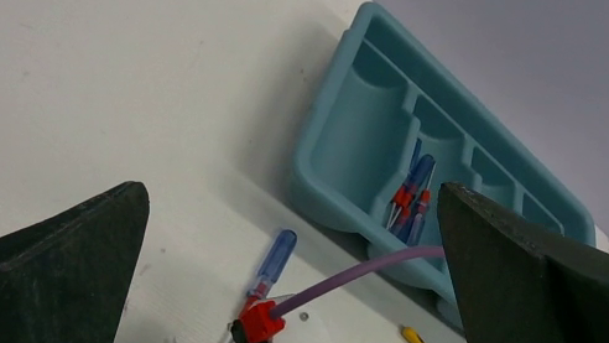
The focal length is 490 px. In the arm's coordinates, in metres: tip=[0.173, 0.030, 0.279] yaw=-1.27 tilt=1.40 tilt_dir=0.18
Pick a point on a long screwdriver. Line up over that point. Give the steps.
Long screwdriver: at (284, 245)
Going straight down, the gripper lands at: (81, 309)
Offset right in the image: about 0.175 m
Offset up in the image: about 0.074 m
Image right, in the arm's axes = (cos(yaw), sin(yaw)) = (cos(-1.27), sin(-1.27)) = (0.296, -0.955)
Image up, in the arm's axes = (-sin(yaw), cos(yaw)) = (0.955, 0.296)
Move = offset right * image right + offset up * image up = 0.175 * (0.296, -0.955) + 0.074 * (0.955, 0.296) = (0.122, -0.145) m
Goal = tip + move = (0.173, 0.030) + (0.122, -0.145) = (0.295, -0.115) m
Length of the move = sqrt(0.122^2 + (-0.145)^2) = 0.189 m
Lined up before the move (within 0.02 m)? 0.189 >= 0.02, so no
